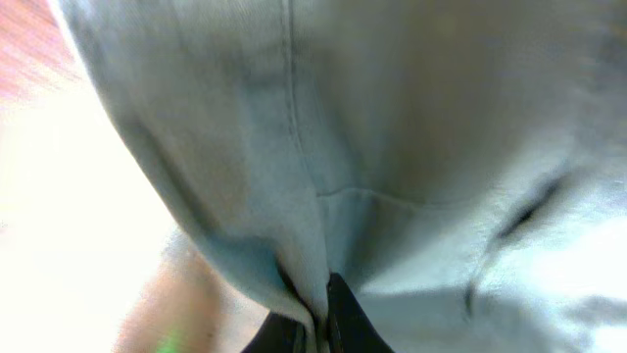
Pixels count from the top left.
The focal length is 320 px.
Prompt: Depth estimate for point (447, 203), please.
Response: Around 5.7 inches.

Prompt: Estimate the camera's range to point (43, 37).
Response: Its depth is about 4.2 inches.

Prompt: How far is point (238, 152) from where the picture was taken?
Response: I'd say 4.9 inches.

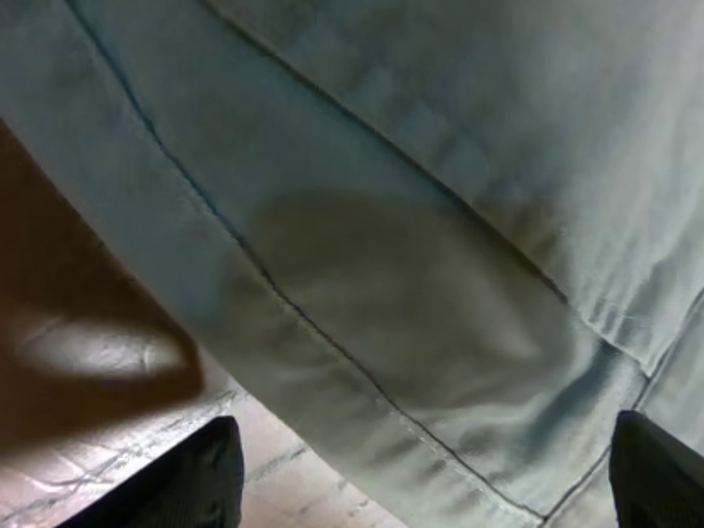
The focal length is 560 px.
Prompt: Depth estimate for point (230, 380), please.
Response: Around 4.4 inches.

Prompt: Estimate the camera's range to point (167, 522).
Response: Its depth is about 2.9 inches.

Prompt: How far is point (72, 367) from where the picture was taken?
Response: I'd say 4.0 inches.

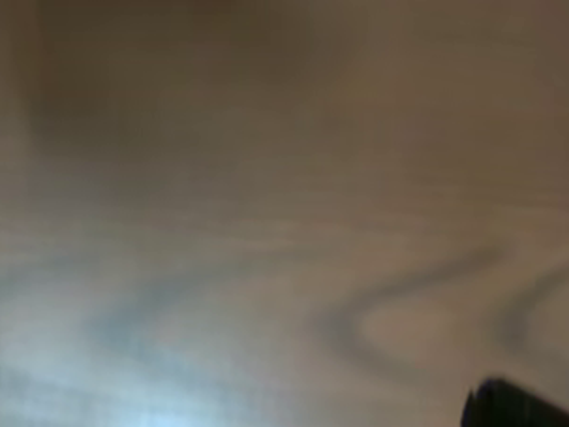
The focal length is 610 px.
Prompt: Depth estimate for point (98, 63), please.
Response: Around 11.3 inches.

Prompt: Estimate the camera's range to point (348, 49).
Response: Its depth is about 12.8 inches.

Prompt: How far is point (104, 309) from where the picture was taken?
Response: I'd say 11.4 inches.

